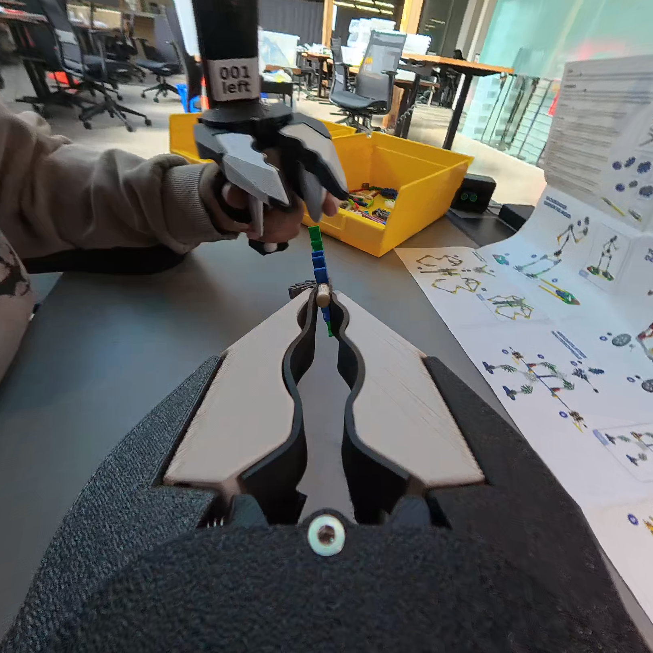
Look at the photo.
Input: If I'm looking through this camera, how far away is the surface at (484, 620)?
Output: 43 millimeters
Input: How far is it from the surface at (496, 472) over to the surface at (237, 174)?
Output: 206 millimeters
Input: Check if the surface at (237, 174) is closer to camera than the surface at (222, 123).
Output: Yes
Input: Which is further off, the surface at (422, 367) or the surface at (512, 439)?
Output: The surface at (422, 367)
Input: Is it the surface at (496, 472) or the surface at (447, 385) that's closer to the camera?
Output: The surface at (496, 472)
Input: I need the actual distance from the surface at (422, 367) to the surface at (484, 620), not the on-screen one.
Output: 57 millimeters
Input: Kindly provide the distance between the surface at (512, 439) and the surface at (447, 385).
Output: 19 millimeters
